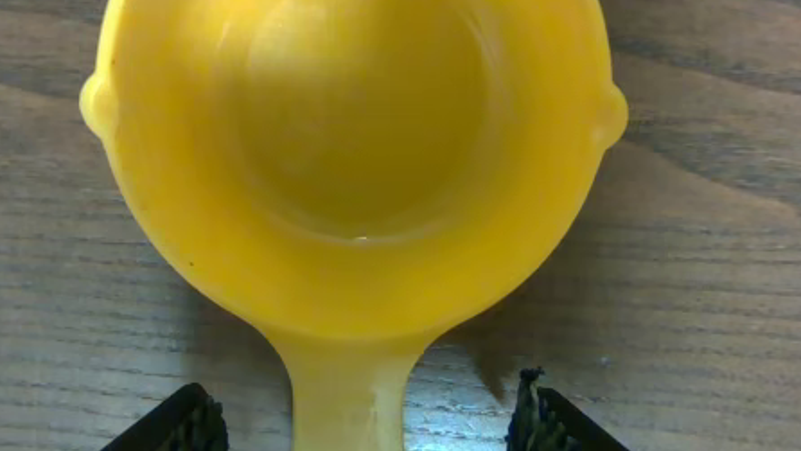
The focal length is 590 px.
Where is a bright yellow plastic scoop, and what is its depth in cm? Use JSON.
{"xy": [351, 94], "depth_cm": 10.1}
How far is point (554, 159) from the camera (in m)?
0.084
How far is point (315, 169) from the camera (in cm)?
10.2
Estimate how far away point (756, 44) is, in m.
0.102
